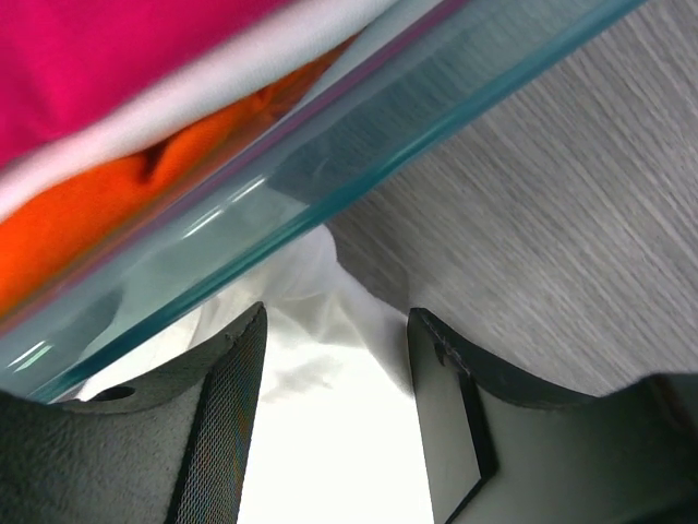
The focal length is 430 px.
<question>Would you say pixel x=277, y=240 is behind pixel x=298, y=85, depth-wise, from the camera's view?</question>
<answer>no</answer>
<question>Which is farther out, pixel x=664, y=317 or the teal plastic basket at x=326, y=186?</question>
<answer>pixel x=664, y=317</answer>
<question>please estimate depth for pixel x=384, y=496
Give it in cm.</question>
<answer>19.5 centimeters</answer>
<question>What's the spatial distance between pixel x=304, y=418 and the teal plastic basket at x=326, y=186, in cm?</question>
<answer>14.0 centimeters</answer>
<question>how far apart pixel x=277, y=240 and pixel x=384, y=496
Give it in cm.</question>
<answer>17.4 centimeters</answer>
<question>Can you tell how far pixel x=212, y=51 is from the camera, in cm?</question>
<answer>7.5 centimeters</answer>
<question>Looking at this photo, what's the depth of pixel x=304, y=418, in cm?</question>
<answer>17.7 centimeters</answer>
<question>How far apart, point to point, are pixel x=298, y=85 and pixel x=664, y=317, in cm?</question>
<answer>16.7 centimeters</answer>
